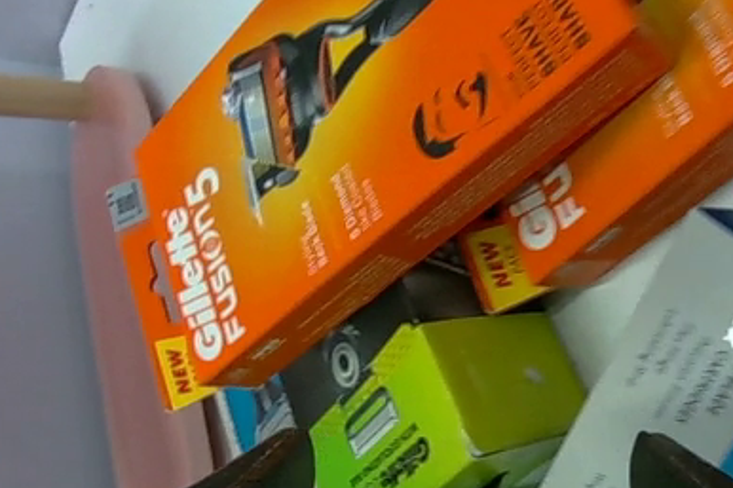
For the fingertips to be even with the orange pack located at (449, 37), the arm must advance 11 centimetres.
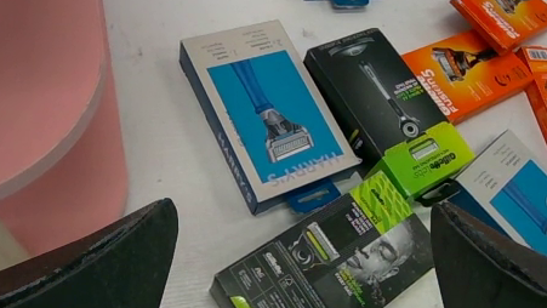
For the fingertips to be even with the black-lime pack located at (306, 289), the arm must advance 7 centimetres.
